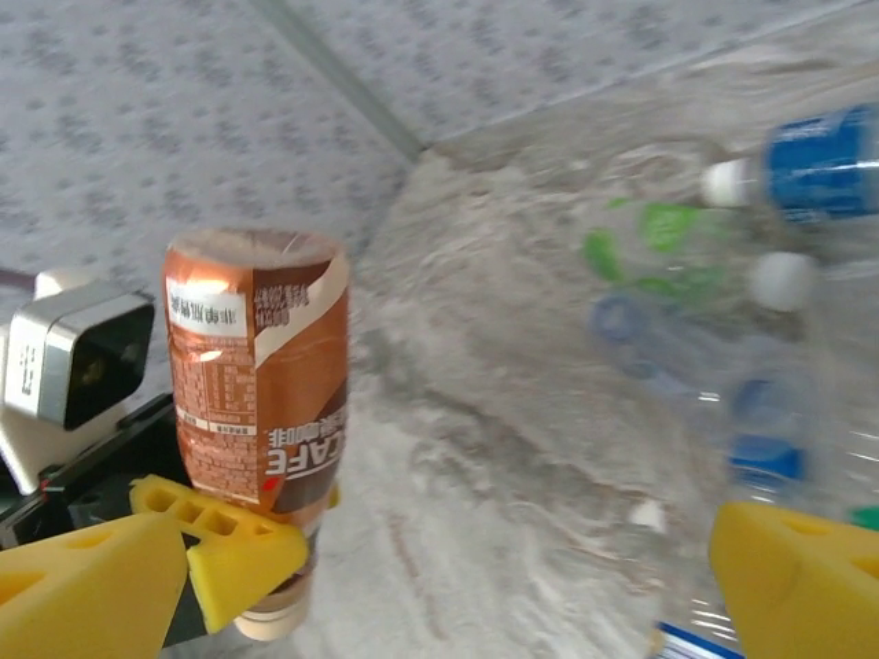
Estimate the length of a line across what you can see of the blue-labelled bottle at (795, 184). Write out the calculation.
Real size ~ 5.9 cm
Endpoints: (786, 123), (802, 222)
Size in pixels = sqrt((802 - 786)**2 + (222 - 123)**2) = 100 px
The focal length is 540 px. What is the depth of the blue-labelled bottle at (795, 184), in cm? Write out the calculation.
Depth = focal length * real size / size in pixels = 540 * 5.9 / 100 = 31.9 cm
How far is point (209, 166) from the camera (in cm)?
69.8
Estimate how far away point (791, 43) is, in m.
0.430
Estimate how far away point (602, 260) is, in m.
0.368
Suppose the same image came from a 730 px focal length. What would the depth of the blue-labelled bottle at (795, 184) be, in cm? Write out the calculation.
Depth = focal length * real size / size in pixels = 730 * 5.9 / 100 = 43.1 cm
